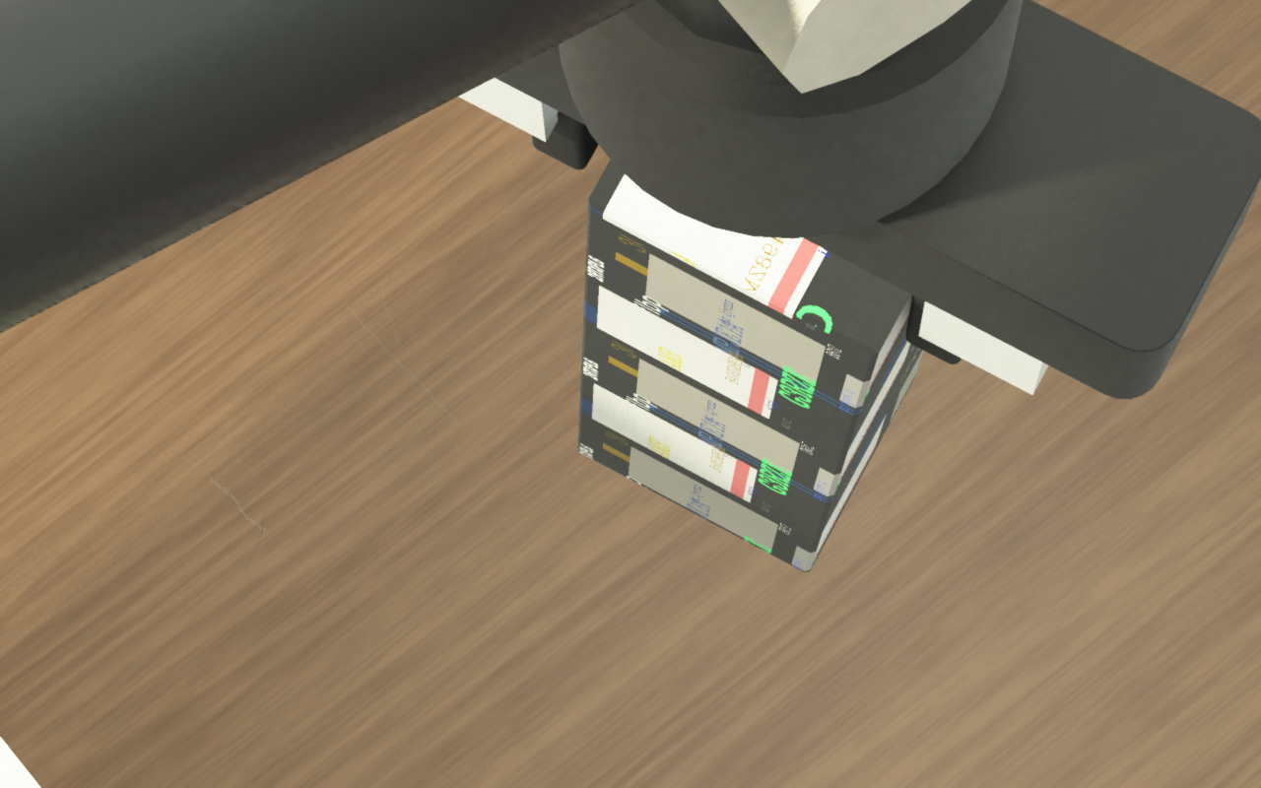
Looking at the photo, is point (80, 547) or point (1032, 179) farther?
point (80, 547)

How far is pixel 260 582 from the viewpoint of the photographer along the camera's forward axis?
204.2cm

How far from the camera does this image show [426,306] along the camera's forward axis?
206.9 cm

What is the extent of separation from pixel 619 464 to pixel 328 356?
3.722ft

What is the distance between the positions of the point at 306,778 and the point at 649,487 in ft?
3.600

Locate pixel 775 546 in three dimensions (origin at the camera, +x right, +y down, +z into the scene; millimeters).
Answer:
(25, 27, 932)

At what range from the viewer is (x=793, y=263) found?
0.755 meters

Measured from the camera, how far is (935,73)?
62.9 cm

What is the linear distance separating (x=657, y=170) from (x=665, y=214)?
83 millimetres

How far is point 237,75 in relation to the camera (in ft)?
1.586

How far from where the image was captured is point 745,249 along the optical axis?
755mm

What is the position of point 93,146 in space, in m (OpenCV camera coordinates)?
(-0.048, -0.022, 0.472)

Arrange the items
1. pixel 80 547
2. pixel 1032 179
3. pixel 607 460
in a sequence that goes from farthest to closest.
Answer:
1. pixel 80 547
2. pixel 607 460
3. pixel 1032 179

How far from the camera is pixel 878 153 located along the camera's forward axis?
2.140 ft

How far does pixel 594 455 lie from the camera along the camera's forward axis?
37.01 inches

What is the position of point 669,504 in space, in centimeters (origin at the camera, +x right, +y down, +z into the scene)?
(1.5, 4.3, 205.0)

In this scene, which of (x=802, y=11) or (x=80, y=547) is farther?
(x=80, y=547)

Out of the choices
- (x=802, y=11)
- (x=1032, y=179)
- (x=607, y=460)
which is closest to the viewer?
(x=802, y=11)

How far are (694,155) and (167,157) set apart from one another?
0.183m

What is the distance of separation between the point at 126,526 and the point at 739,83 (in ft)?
4.719

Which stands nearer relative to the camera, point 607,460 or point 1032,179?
point 1032,179

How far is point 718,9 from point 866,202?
0.068 metres

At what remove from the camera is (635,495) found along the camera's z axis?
2050 mm
